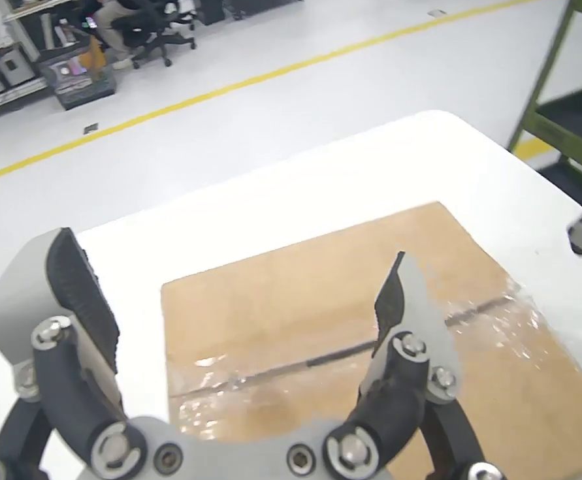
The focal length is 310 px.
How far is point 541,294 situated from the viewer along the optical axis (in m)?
0.46

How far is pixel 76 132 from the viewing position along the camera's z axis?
207.6 cm

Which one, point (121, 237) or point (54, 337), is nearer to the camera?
point (54, 337)

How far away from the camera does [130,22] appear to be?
250.5 centimetres

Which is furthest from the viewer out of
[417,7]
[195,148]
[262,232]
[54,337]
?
[417,7]

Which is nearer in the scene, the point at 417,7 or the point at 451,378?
the point at 451,378

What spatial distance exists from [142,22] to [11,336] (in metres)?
3.40

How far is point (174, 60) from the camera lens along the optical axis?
2672mm

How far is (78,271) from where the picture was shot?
9.2 cm

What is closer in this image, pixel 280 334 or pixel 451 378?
pixel 451 378

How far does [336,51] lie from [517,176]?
7.221 ft

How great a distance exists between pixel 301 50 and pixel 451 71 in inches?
43.01

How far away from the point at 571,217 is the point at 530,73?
6.390ft

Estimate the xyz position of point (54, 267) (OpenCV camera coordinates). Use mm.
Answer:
(-68, 8, 79)

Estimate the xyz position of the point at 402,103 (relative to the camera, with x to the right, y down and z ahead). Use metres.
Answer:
(0.629, -0.775, 1.868)

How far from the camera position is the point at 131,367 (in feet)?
1.38

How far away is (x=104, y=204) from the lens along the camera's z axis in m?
1.56

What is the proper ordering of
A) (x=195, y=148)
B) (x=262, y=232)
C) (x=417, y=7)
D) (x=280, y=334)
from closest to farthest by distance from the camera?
(x=280, y=334), (x=262, y=232), (x=195, y=148), (x=417, y=7)

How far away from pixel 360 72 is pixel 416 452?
2.32m

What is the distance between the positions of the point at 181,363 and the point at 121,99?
8.948 ft

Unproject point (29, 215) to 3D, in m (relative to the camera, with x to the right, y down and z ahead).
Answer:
(-1.493, -0.140, 1.549)

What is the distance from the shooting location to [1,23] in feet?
7.94

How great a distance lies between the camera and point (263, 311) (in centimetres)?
28.8
